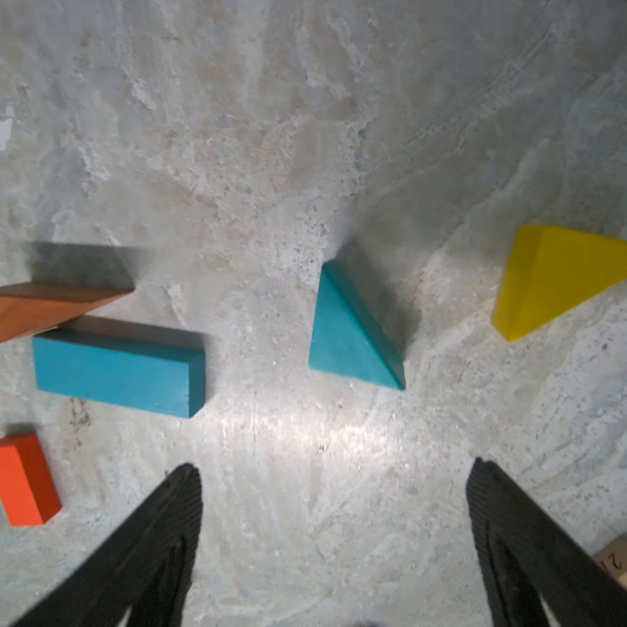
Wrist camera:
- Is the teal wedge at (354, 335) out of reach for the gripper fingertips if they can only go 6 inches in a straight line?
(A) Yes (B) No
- B
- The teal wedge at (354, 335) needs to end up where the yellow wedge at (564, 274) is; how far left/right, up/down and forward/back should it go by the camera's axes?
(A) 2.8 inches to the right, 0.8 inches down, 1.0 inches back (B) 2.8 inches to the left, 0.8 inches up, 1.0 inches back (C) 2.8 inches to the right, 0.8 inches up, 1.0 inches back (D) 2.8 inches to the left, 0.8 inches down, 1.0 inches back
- C
